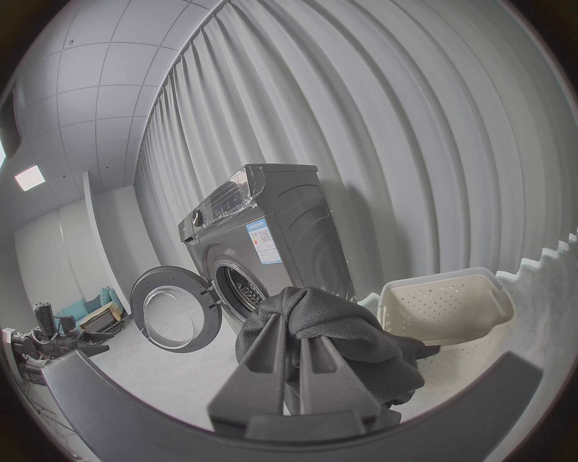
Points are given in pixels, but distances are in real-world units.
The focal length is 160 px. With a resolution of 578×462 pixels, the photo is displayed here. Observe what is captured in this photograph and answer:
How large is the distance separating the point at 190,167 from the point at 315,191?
4.450ft

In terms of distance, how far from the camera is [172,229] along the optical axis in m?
1.979

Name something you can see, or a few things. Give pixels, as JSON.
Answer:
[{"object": "dark garment", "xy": [336, 336]}]

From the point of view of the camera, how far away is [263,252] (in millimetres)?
379

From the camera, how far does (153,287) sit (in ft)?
1.762

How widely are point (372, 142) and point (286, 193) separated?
58.0cm

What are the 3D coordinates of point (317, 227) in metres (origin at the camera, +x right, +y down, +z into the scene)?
(0.092, -0.010, 0.520)

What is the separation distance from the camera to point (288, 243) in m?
0.377

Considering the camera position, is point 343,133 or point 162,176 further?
point 162,176

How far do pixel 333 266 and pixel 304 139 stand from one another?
623 mm

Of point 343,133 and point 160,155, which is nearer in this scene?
point 343,133

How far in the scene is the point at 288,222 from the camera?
399mm

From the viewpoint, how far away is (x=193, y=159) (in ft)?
4.004

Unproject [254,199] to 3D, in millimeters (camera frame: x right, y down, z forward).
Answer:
(-75, -67, 330)

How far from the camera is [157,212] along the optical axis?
7.295ft

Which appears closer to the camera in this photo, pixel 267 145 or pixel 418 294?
pixel 418 294

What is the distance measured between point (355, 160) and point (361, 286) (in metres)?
0.688

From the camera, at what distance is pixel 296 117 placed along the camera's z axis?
704 millimetres
